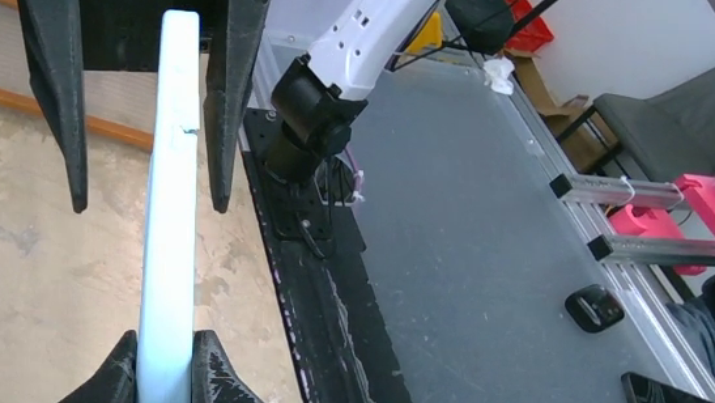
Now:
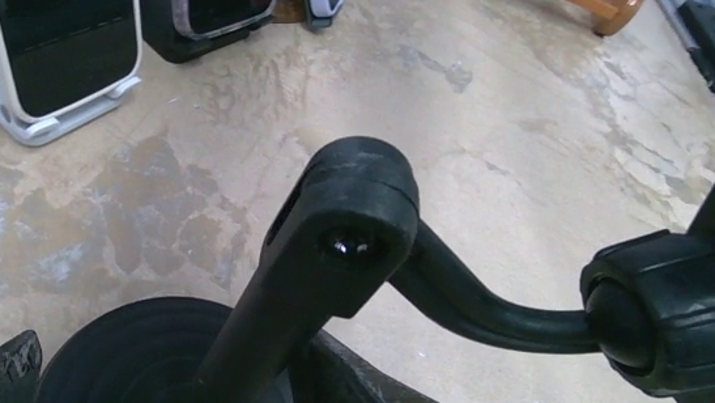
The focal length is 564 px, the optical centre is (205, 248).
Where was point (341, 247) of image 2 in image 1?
moved
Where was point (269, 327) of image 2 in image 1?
moved
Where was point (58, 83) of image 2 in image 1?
out of view
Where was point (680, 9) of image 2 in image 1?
[243, 115]
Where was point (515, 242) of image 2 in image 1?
[43, 384]
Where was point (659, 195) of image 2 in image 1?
hidden
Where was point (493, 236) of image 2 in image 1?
[25, 384]
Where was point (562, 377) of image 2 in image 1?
out of view
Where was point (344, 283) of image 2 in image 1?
on the gripper
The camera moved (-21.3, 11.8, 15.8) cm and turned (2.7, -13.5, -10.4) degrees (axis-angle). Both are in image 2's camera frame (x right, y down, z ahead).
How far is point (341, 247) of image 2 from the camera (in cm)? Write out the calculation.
Same point in image 1: it moved, so can't triangulate
Estimated depth ≈ 9.2 cm
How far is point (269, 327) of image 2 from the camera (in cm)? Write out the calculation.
Same point in image 1: it moved, so can't triangulate
Estimated depth ≈ 11.7 cm
